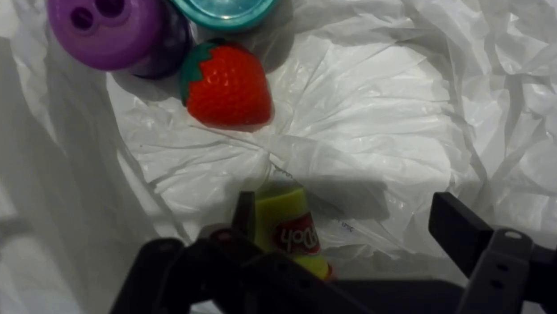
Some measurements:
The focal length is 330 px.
**Question:** What is the depth value of the spot at (399,161)? Reply in plain English.
**Answer:** It's roughly 19.8 cm from the lens.

**Question:** closer to camera: the spot at (292,81) or the spot at (492,12)? Reply in plain English.
**Answer:** The spot at (492,12) is closer to the camera.

**Question:** 26 cm: is the spot at (463,119) farther than that from the camera? Reply YES or NO.
**Answer:** NO.

**Question:** Identify whichever of the spot at (425,262) and the spot at (152,26) lies farther from the camera. Reply in plain English.
**Answer:** The spot at (425,262), by depth.

**Question:** How far does the camera sit from the spot at (408,225)? Reply in plain English.
**Answer:** Around 20.3 cm.

